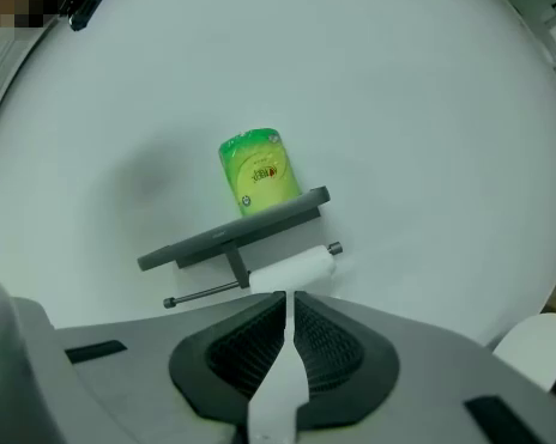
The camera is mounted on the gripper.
(1) Depth reading at the wrapped roll near (258,171)?
a. 47 centimeters
b. 102 centimeters
c. 21 centimeters
d. 225 centimeters
Solution: c
(2) Depth reading at the point at (277,148)?
a. 10 centimeters
b. 15 centimeters
c. 22 centimeters
d. 33 centimeters
Solution: c
(3) Depth reading at the old roll near (294,271)?
a. 37 centimeters
b. 23 centimeters
Solution: b
(4) Depth reading at the point at (223,187)?
a. 74 centimeters
b. 30 centimeters
c. 20 centimeters
d. 47 centimeters
Solution: b
(5) Depth reading at the point at (403,306)?
a. 32 centimeters
b. 66 centimeters
Solution: a
(6) Depth reading at the point at (418,99)?
a. 13 centimeters
b. 28 centimeters
c. 60 centimeters
d. 131 centimeters
Solution: b
(7) Q: distance between the point at (242,213) and the old roll near (294,271)?
a. 5 centimeters
b. 20 centimeters
c. 10 centimeters
d. 39 centimeters
Solution: c
